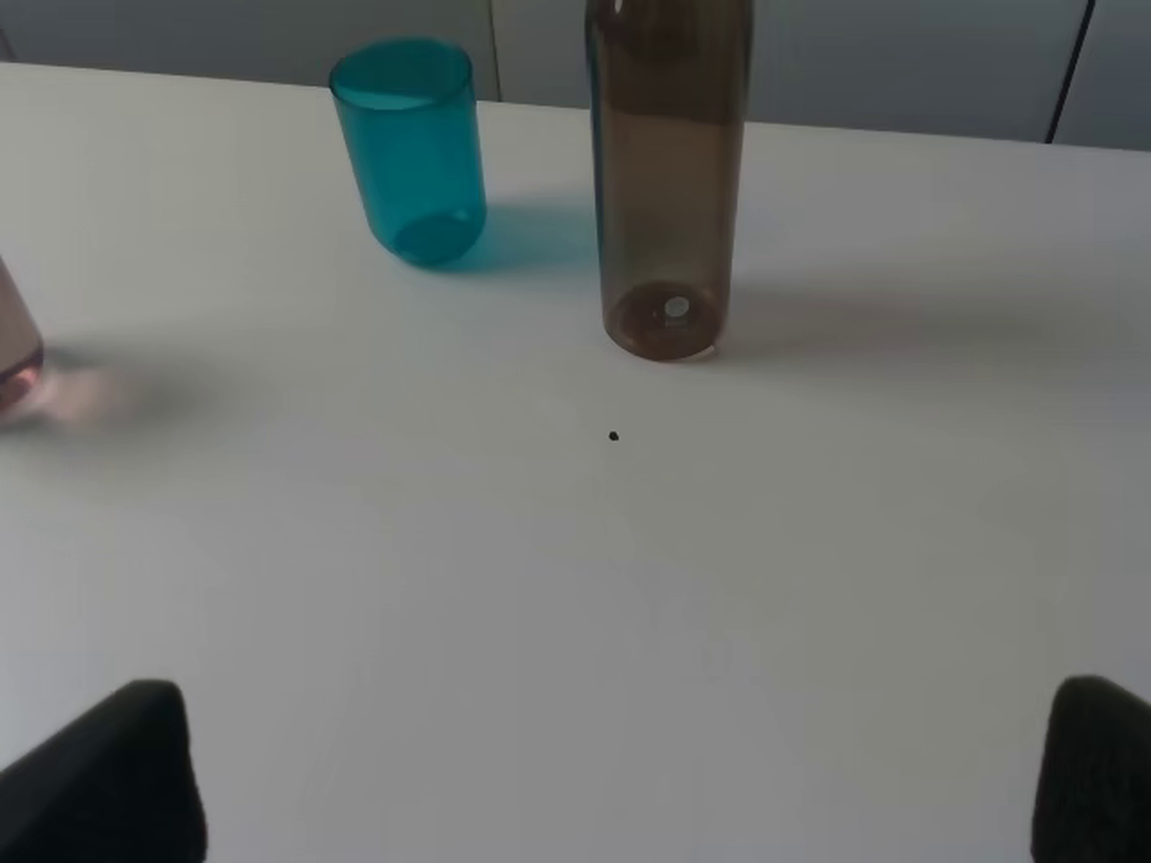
Prompt: Would a ruler show the teal cup as wider than 40 millimeters? True or false?
Response: true

Prompt: How long is the teal cup please (millimetres)?
Response: Looks like 114 millimeters.

Prompt: What depth does the camera see the teal cup at (millimetres)?
Response: Roughly 537 millimeters from the viewpoint.

